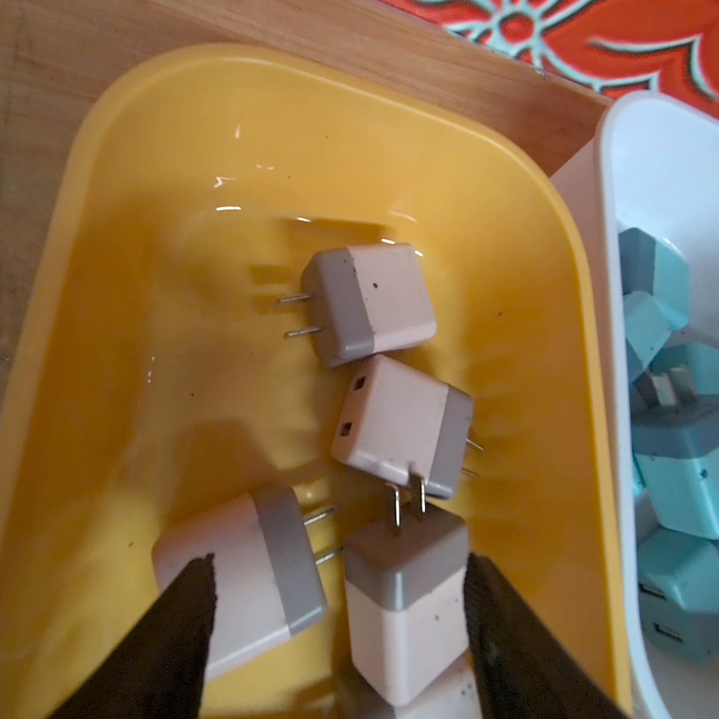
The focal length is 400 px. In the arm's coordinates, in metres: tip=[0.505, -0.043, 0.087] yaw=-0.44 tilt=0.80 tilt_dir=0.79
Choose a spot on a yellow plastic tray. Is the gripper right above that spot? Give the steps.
Yellow plastic tray: pixel (167, 405)
Spot straight below the gripper: (298, 547)
Offset right in the picture: about -0.044 m
Offset up in the picture: about 0.044 m
Picture right, in the arm's axes = (cos(yaw), sin(yaw)) = (cos(-0.44), sin(-0.44)) = (0.905, -0.426)
Picture up, in the arm's axes = (-sin(yaw), cos(yaw)) = (0.426, 0.905)
Move = offset right * picture right + offset up * picture up = -0.044 * (0.905, -0.426) + 0.044 * (0.426, 0.905) = (-0.021, 0.059) m
Target = tip + move = (0.505, -0.043) + (-0.021, 0.059) = (0.484, 0.016) m
Distance to move = sqrt((-0.021)^2 + 0.059^2) = 0.063 m
Lined up (within 0.02 m)? 0.063 >= 0.02, so no
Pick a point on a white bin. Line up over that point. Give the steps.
White bin: pixel (666, 173)
Spot straight below the gripper: (298, 547)
Offset right in the picture: about 0.198 m
Offset up in the picture: about 0.167 m
Picture right, in the arm's axes = (cos(yaw), sin(yaw)) = (cos(-0.44), sin(-0.44)) = (0.905, -0.426)
Picture up, in the arm's axes = (-sin(yaw), cos(yaw)) = (0.426, 0.905)
Move = offset right * picture right + offset up * picture up = 0.198 * (0.905, -0.426) + 0.167 * (0.426, 0.905) = (0.250, 0.067) m
Target = tip + move = (0.505, -0.043) + (0.250, 0.067) = (0.755, 0.024) m
Distance to move = sqrt(0.250^2 + 0.067^2) = 0.259 m
Lined up already (within 0.02 m)? 0.259 >= 0.02, so no
